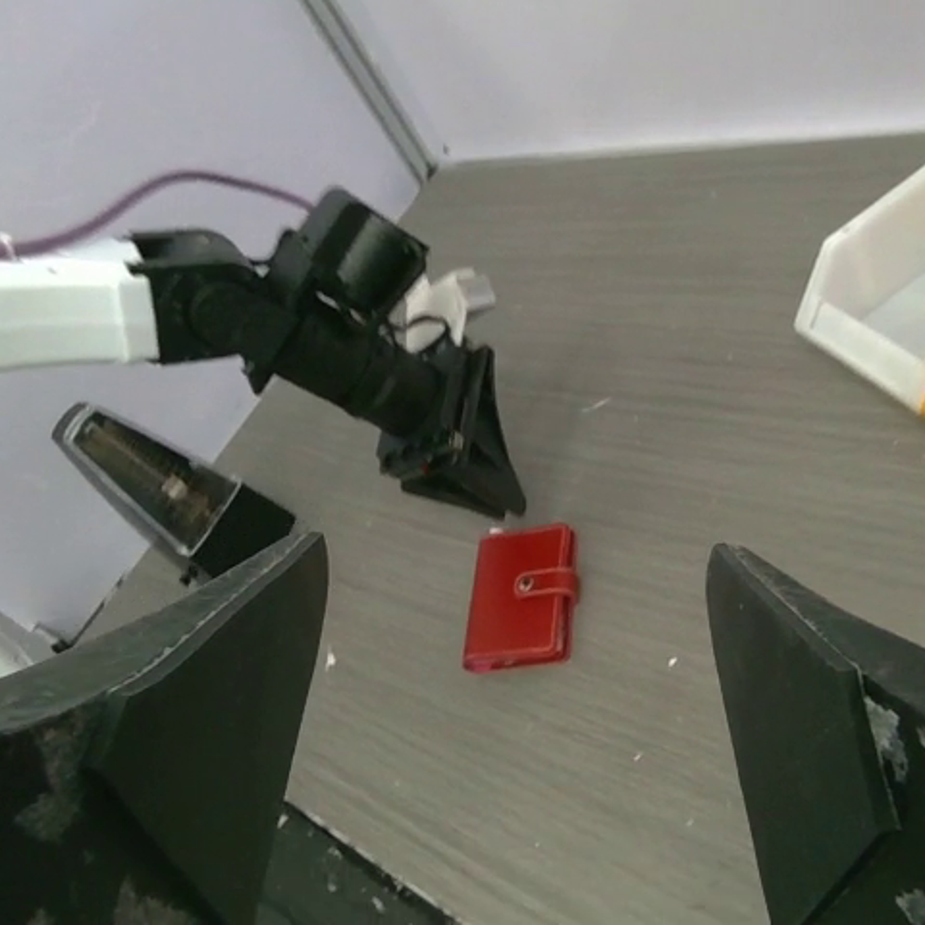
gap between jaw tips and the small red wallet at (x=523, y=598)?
43.5 cm

